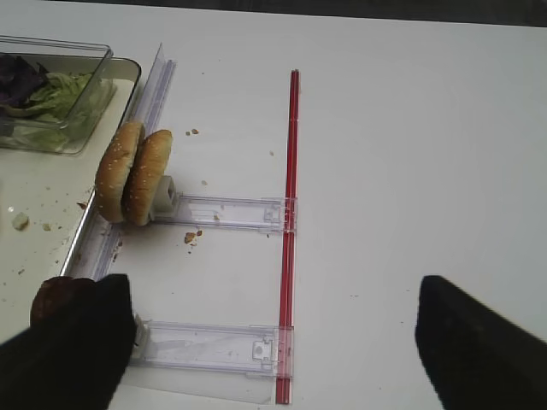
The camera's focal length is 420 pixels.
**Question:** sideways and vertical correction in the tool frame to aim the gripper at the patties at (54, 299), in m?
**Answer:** left by 0.153, down by 0.103

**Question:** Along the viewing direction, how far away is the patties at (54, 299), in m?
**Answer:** 0.293

